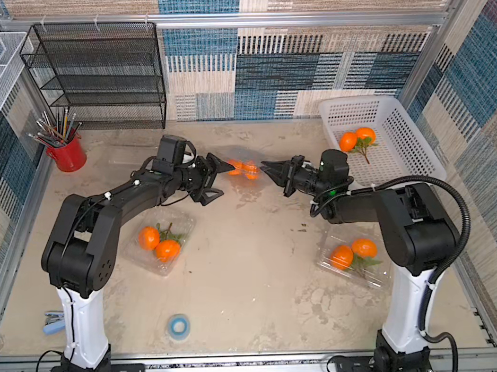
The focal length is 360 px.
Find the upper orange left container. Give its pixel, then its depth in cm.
(149, 235), 89.9 cm
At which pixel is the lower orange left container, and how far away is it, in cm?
(166, 250), 88.0 cm
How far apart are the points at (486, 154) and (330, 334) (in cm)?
56.9
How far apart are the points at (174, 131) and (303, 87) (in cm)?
45.1
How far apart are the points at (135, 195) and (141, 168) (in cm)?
16.1
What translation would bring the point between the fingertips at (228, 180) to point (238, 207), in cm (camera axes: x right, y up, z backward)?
3.1, -8.3, -8.0
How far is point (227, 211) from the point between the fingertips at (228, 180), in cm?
12.1
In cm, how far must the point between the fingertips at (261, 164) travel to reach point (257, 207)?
14.0
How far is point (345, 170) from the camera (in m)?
0.797
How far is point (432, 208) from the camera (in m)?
0.574
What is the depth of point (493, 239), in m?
0.848
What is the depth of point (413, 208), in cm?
61.7
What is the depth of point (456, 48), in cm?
95.9
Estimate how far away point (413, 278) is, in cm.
56.8
